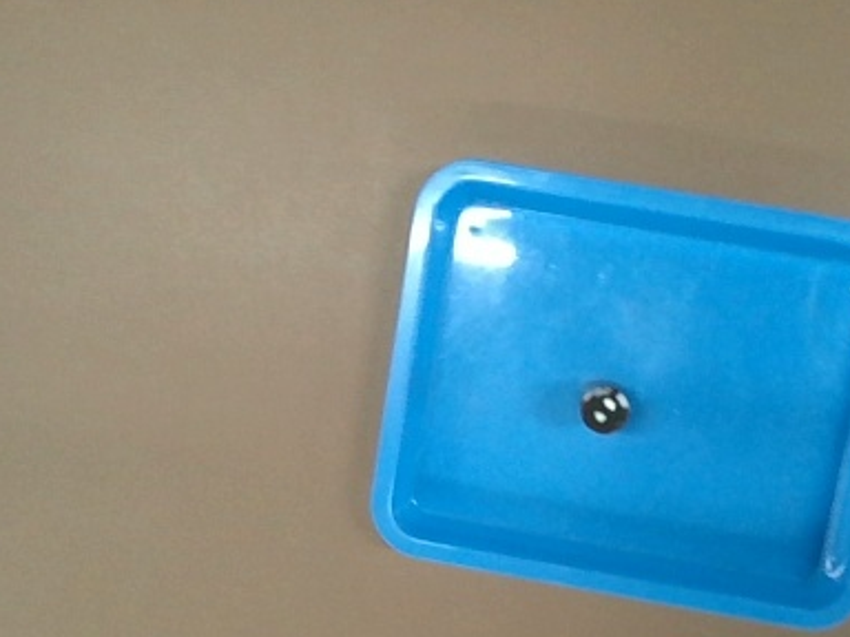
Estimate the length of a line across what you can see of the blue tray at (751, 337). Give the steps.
True size ≈ 26.3 cm
Edges: (617, 593), (685, 194)
Size in the image = √((685 − 617)² + (593 − 194)²) = 405 px
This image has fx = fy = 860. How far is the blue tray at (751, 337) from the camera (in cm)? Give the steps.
Distance = focal length × true size ÷ size in the image = 860 × 26.3 ÷ 405 = 55.8 cm
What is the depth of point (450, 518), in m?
0.599
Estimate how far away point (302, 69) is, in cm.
57.1
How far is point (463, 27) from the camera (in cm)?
56.1
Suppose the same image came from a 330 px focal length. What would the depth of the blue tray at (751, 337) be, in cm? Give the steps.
Distance = focal length × true size ÷ size in the image = 330 × 26.3 ÷ 405 = 21.4 cm
